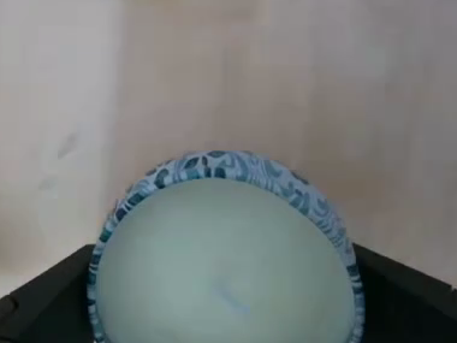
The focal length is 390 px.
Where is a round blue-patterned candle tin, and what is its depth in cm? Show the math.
Location: (227, 306)
Opposite edges: (89, 275), (358, 275)
Apparent size = 358 - 89 = 269 px
Actual size ≈ 5.8 cm
Distance from the camera = focal length × actual size / apparent size = 390 × 5.8 / 269 = 8.4 cm
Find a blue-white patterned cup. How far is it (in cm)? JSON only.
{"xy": [241, 166], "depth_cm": 8.0}
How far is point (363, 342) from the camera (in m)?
0.09
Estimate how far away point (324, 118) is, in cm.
13.3
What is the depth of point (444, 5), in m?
0.12
